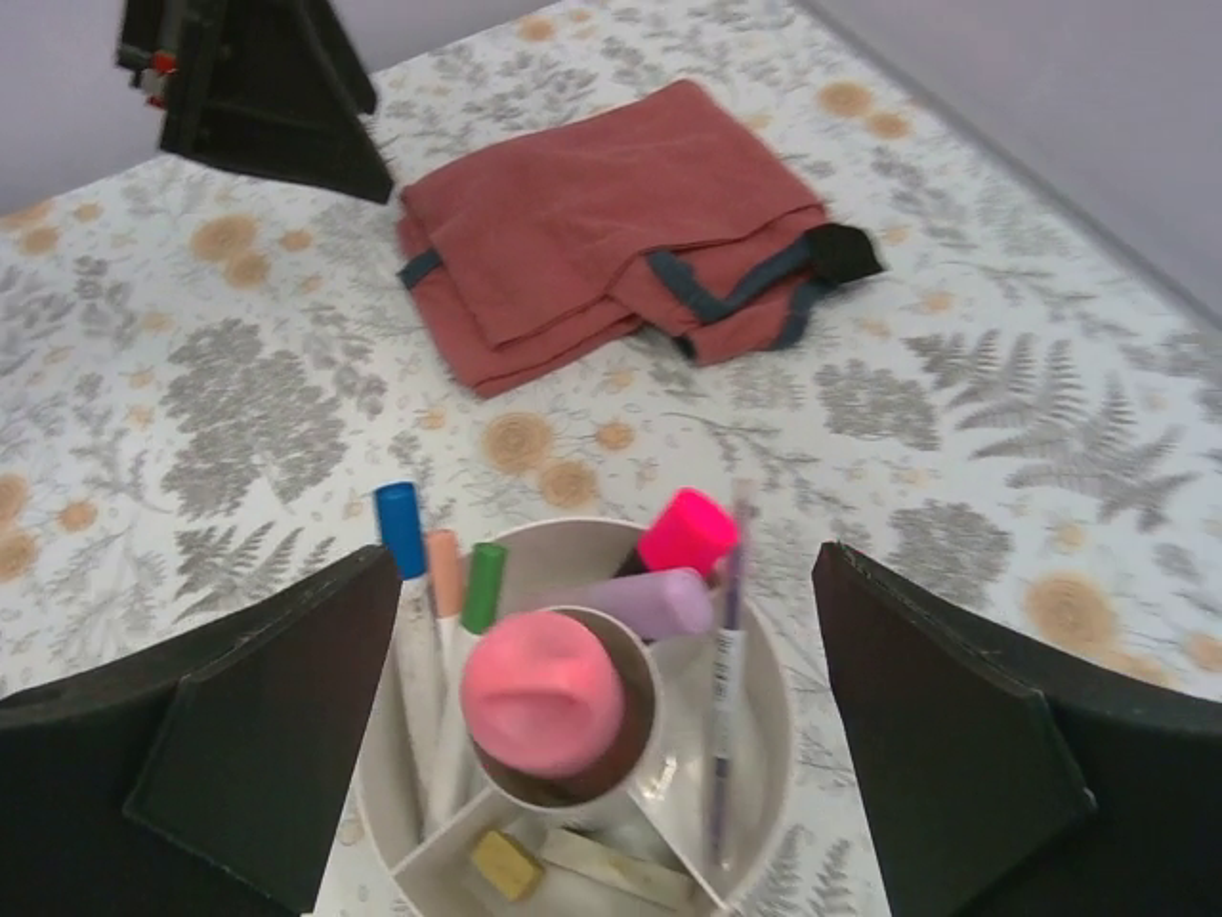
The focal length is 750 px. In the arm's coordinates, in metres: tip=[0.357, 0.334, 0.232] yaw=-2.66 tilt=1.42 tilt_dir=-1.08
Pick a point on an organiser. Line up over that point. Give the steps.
Organiser: pixel (562, 553)
Going straight down, the gripper lands at: (631, 690)
Offset right in the picture ≈ -0.030 m
Offset up in the picture ≈ 0.064 m
Picture right, in the arm's axes = (cos(yaw), sin(yaw)) = (cos(-2.66), sin(-2.66)) = (-0.886, -0.463)
Picture up, in the arm's axes = (-sin(yaw), cos(yaw)) = (0.463, -0.886)
Move = offset right × picture right + offset up × picture up = -0.030 × (-0.886, -0.463) + 0.064 × (0.463, -0.886) = (0.056, -0.043) m
Target = tip + move = (0.357, 0.334) + (0.056, -0.043) = (0.413, 0.291) m
Length of the move = √(0.056² + (-0.043)²) = 0.071 m
Already lined up (within 0.02 m)? 0.071 ≥ 0.02, so no
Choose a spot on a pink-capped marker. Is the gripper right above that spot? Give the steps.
Pink-capped marker: pixel (694, 533)
Going straight down, the gripper lands at: (631, 690)
Offset right in the picture ≈ 0.021 m
Offset up in the picture ≈ 0.050 m
Picture right, in the arm's axes = (cos(yaw), sin(yaw)) = (cos(-2.66), sin(-2.66)) = (-0.886, -0.463)
Picture up, in the arm's axes = (-sin(yaw), cos(yaw)) = (0.463, -0.886)
Move = offset right × picture right + offset up × picture up = 0.021 × (-0.886, -0.463) + 0.050 × (0.463, -0.886) = (0.005, -0.054) m
Target = tip + move = (0.357, 0.334) + (0.005, -0.054) = (0.362, 0.280) m
Length of the move = √(0.005² + (-0.054)²) = 0.054 m
Lined up (within 0.02 m)? 0.054 ≥ 0.02, so no
